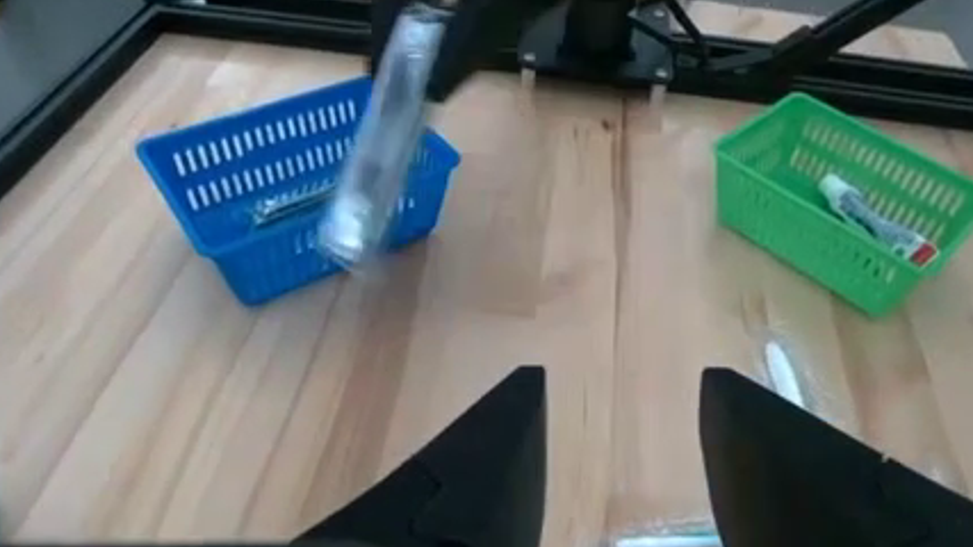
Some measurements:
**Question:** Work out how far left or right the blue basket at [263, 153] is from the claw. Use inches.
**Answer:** 7.8 in left

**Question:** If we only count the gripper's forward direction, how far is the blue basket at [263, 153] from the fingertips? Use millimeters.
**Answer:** 366 mm

